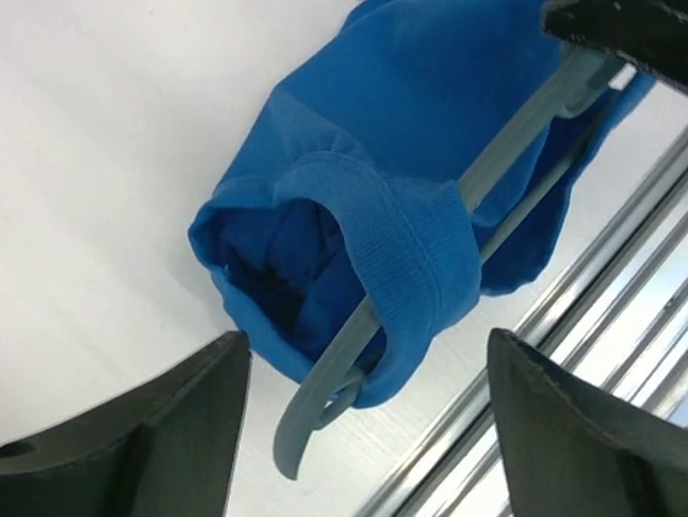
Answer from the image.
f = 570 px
(1) How far to the left or right of where the gripper is pointing is the blue fabric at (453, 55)?
1: left: 45 millimeters
2: right: 45 millimeters
Solution: 2
(2) Forward distance along the gripper's pointing direction, fingertips to the blue fabric?
1: 197 millimeters
2: 104 millimeters
3: 55 millimeters
Solution: 1
